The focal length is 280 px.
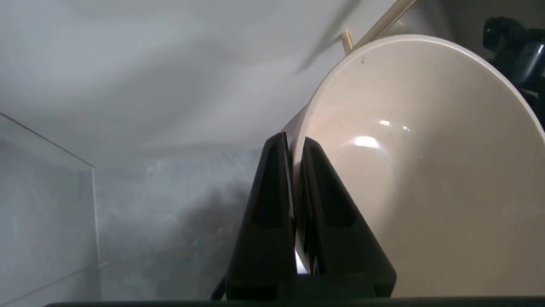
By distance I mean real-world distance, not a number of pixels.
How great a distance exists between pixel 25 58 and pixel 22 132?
0.182m

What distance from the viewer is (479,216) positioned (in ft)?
0.528

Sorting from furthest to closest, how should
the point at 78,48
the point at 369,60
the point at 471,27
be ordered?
the point at 471,27 > the point at 78,48 > the point at 369,60

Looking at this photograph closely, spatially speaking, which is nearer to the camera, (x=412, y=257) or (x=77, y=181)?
(x=412, y=257)

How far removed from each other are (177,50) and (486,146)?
0.240m

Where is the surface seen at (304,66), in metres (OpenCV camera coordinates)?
(0.037, -0.106, 0.326)

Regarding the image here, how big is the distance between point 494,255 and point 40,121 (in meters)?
0.442

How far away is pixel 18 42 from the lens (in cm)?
19.4

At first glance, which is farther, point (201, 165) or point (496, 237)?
point (201, 165)

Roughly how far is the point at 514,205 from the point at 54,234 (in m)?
0.581

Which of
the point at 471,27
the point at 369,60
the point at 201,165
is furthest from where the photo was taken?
the point at 201,165

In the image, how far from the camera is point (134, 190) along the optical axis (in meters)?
0.684

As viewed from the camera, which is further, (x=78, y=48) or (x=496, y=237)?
(x=78, y=48)

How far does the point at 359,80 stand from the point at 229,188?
25.78 inches

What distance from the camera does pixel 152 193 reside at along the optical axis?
0.697m

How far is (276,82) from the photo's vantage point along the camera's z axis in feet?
1.149

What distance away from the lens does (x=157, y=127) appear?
1.380 ft

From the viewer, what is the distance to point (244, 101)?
39.2cm

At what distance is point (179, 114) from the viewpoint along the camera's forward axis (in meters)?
0.388

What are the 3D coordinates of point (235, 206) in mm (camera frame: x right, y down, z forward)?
(-103, 139, 760)

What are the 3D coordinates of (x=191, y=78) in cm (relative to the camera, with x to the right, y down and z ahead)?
(-8.8, -8.3, 29.7)

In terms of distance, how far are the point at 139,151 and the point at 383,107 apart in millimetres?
493

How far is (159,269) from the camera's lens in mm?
673
